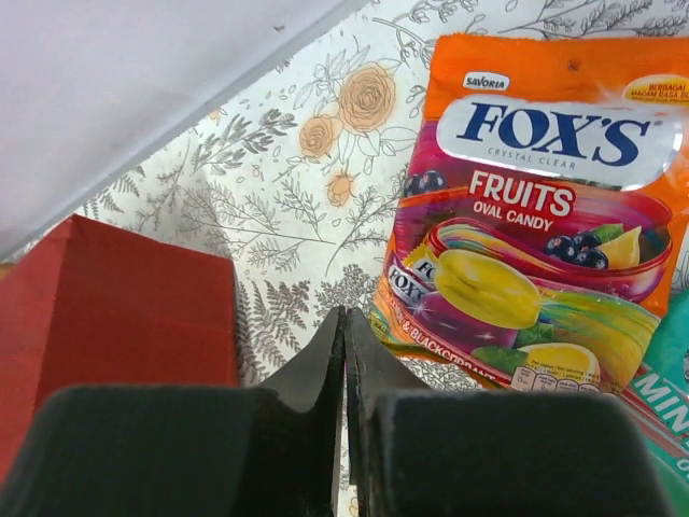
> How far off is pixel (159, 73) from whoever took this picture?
I'd say 29.3 cm.
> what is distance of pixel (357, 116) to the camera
About 25.5 cm from the camera.
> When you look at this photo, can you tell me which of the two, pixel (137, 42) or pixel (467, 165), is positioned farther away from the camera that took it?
Pixel (137, 42), I'd say.
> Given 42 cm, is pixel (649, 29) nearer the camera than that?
Yes.
